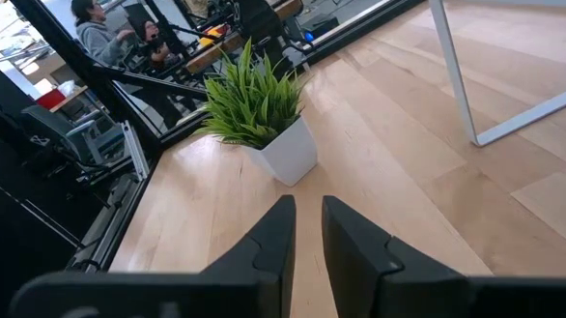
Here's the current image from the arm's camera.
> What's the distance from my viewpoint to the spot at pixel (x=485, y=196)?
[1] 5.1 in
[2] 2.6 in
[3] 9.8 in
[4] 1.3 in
3
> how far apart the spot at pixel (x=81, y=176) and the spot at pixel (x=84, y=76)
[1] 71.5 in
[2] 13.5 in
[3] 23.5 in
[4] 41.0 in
2
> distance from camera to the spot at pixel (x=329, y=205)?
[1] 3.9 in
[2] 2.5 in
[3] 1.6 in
1
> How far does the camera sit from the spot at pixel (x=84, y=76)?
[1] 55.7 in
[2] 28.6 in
2
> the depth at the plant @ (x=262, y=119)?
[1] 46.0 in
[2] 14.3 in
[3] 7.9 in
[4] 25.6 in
2
